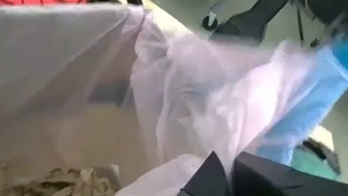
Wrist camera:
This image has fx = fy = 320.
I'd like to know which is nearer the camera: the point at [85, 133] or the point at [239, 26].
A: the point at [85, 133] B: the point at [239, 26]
A: the point at [85, 133]

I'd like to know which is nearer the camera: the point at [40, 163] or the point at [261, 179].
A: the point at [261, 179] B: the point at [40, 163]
A: the point at [261, 179]

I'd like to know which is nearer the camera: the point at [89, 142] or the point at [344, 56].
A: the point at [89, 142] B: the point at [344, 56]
B: the point at [344, 56]

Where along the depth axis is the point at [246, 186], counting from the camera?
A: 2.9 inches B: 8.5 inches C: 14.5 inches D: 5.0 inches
A: 2.9 inches

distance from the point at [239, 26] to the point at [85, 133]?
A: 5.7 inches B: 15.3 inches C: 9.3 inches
B: 15.3 inches

